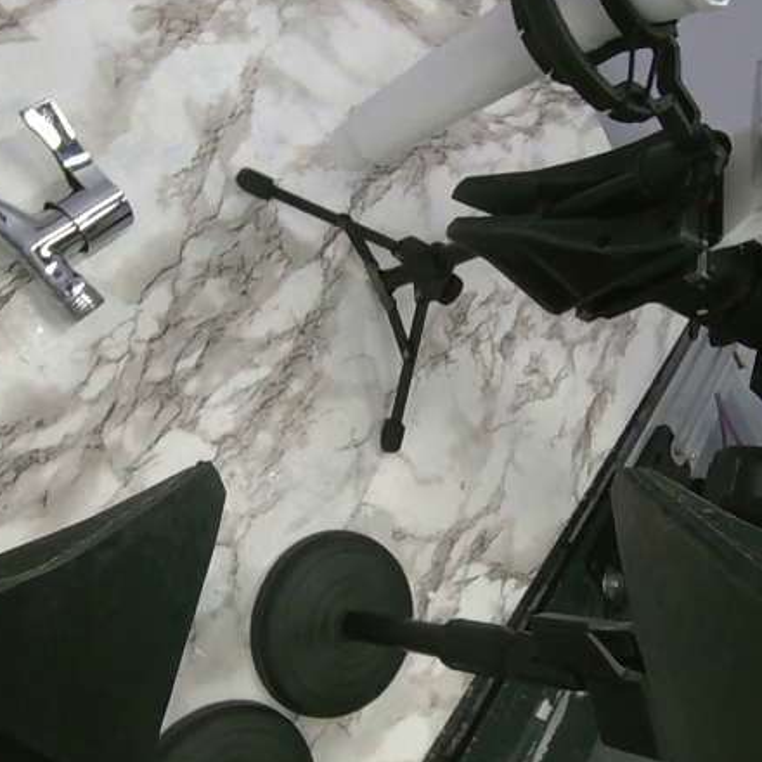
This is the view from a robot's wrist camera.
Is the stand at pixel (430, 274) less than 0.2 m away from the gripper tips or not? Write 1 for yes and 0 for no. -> 0
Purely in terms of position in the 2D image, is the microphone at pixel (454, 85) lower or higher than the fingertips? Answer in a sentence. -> In the 2D image, the microphone at pixel (454, 85) appears higher than the fingertips.
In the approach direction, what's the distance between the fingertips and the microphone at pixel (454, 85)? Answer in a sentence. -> Moving straight along its axis, the tool tip reaches the level of the microphone at pixel (454, 85) after 21.4 cm.
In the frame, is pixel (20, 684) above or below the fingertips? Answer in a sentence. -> Pixel (20, 684) appears below the fingertips in the frame.
